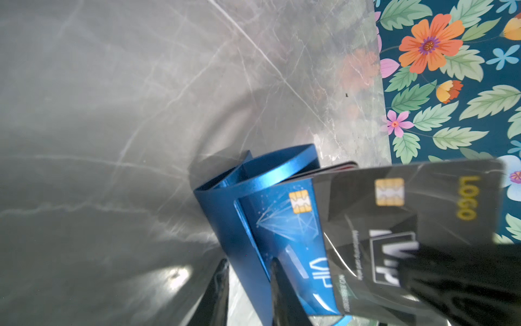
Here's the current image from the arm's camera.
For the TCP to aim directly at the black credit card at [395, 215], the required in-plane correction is 5.1 cm to the right and 4.3 cm up.
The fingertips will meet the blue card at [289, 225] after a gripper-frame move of 1.6 cm to the right, 2.7 cm up and 0.1 cm back.
